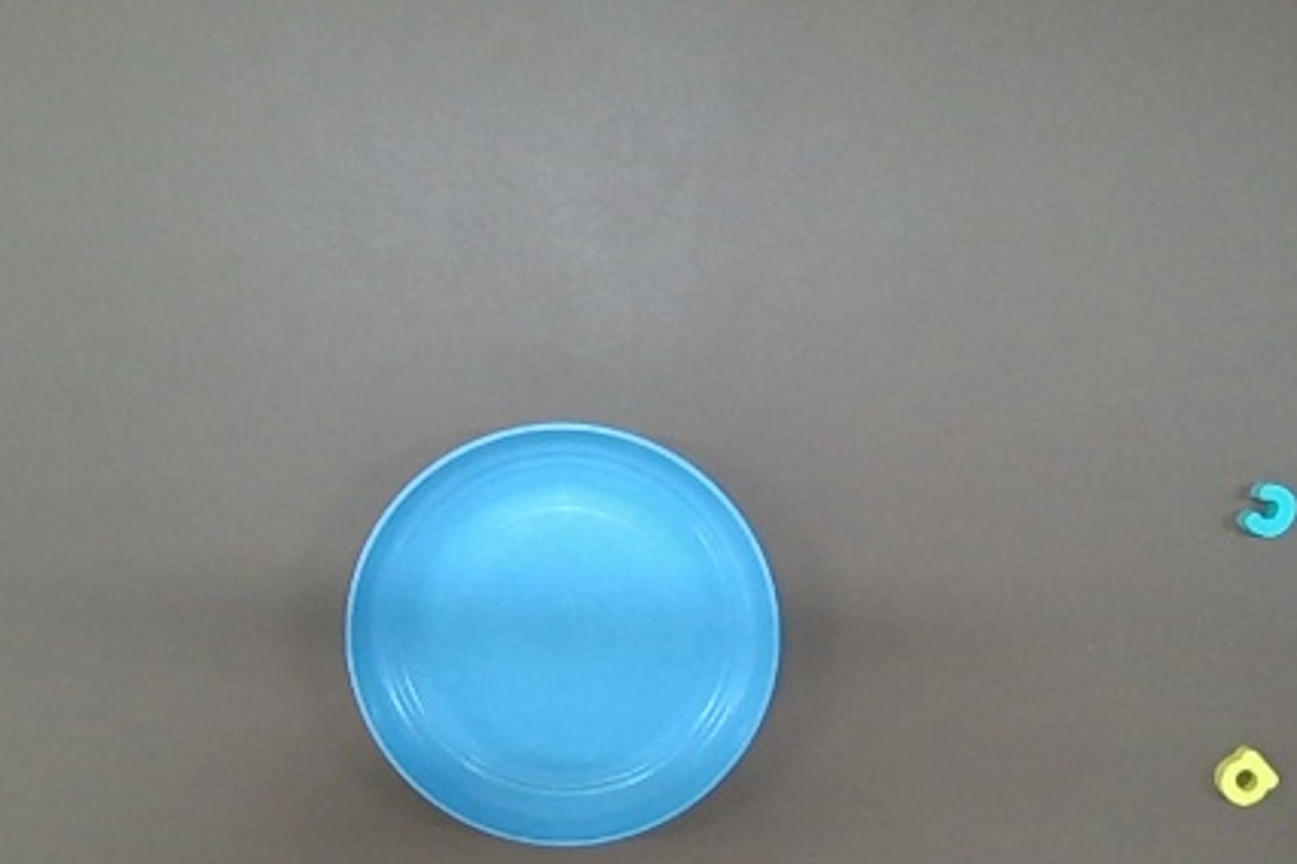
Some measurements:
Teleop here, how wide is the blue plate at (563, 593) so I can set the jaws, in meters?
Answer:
Approximately 0.196 m.
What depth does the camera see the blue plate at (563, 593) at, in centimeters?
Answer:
Maybe 55.7 cm.
